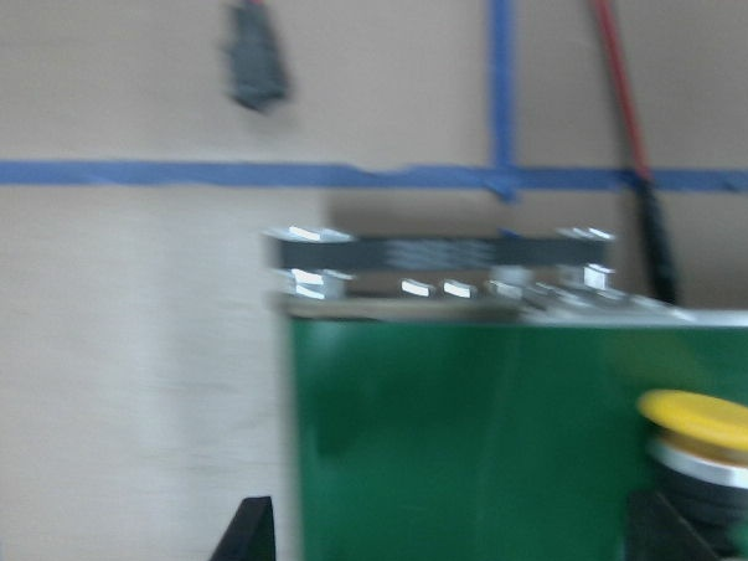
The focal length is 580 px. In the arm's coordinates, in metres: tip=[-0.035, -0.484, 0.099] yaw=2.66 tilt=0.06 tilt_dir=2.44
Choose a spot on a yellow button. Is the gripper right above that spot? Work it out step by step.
Yellow button: at (721, 422)
Where the gripper would land: (425, 436)
Error right in the image ≈ 0.100 m
Error up in the image ≈ 0.009 m
Image right, in the arm's axes = (cos(yaw), sin(yaw)) = (cos(2.66), sin(2.66)) = (-0.886, 0.463)
Image up, in the arm's axes = (-sin(yaw), cos(yaw)) = (-0.463, -0.886)
Move = error right · image right + error up · image up = 0.100 · (-0.886, 0.463) + 0.009 · (-0.463, -0.886) = (-0.093, 0.038) m
New position = tip + move = (-0.035, -0.484) + (-0.093, 0.038) = (-0.128, -0.446) m
Distance to move = √((-0.093)² + 0.038²) = 0.100 m
Lined up (within 0.02 m)? 0.100 ≥ 0.02, so no
